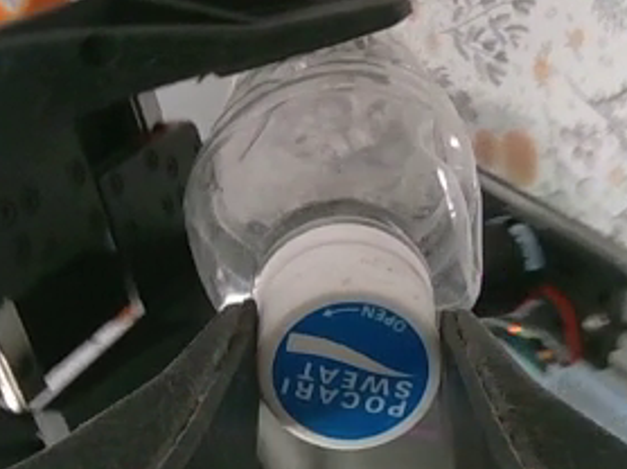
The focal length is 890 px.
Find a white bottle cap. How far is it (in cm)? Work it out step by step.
Pixel: (346, 289)
Edges: (260, 340), (436, 331)
Apparent size = √((436 − 260)² + (340 − 331)²) = 176 px
Real size ≈ 2.7 cm
Distance from the camera = focal length × real size / apparent size = 890 × 2.7 / 176 = 13.7 cm
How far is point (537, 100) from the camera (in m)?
0.590
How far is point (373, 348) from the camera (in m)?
0.118
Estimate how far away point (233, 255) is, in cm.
20.7
